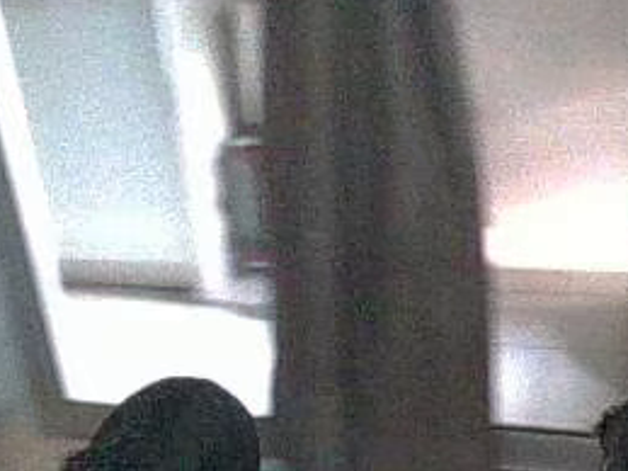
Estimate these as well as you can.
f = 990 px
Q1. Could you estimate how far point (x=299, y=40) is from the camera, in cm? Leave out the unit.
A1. 102.7

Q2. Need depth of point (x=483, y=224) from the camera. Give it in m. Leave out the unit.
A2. 1.047

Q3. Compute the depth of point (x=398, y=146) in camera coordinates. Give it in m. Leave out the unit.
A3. 1.023

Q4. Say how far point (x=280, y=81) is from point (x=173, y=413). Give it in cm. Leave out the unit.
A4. 98.3

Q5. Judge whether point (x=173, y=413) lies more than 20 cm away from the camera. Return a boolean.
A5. False

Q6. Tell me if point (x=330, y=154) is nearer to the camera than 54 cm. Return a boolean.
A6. False

